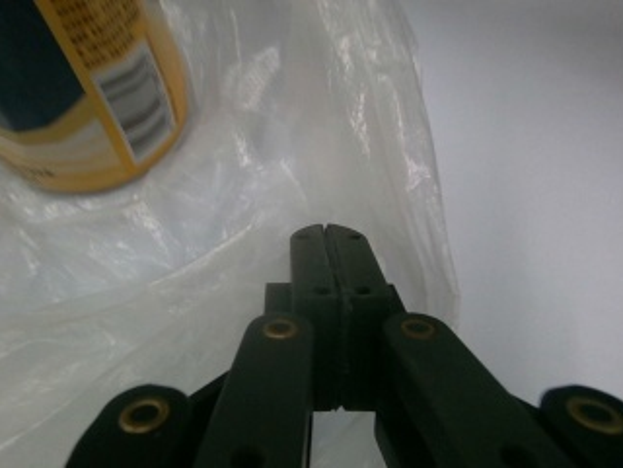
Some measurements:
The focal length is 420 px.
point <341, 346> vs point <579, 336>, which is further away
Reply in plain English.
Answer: Out of point <341, 346> and point <579, 336>, the one further from the camera is point <579, 336>.
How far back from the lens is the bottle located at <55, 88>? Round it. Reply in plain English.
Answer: In camera coordinates, the bottle located at <55, 88> has a depth of 9 cm.
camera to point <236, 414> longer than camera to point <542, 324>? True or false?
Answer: False.
